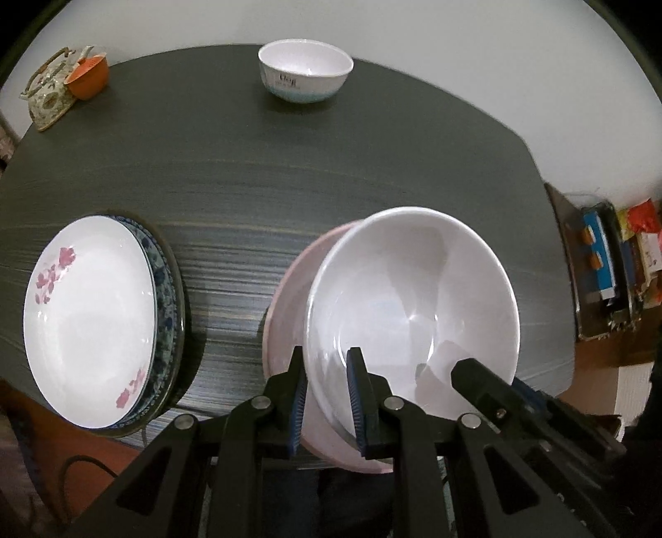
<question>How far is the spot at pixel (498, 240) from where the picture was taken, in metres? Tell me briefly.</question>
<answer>The distance between the lens and the spot at pixel (498, 240) is 0.284 m.</answer>
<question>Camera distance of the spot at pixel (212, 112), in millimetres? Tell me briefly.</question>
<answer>From the lens, the spot at pixel (212, 112) is about 228 mm away.</answer>
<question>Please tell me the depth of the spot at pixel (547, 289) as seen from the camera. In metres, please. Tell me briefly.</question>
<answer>The spot at pixel (547, 289) is at a depth of 0.300 m.</answer>
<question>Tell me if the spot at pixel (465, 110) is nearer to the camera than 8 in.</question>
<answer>no</answer>
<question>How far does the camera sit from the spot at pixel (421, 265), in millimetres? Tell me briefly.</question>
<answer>The camera is separated from the spot at pixel (421, 265) by 126 mm.</answer>
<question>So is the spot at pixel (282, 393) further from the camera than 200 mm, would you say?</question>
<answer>no</answer>
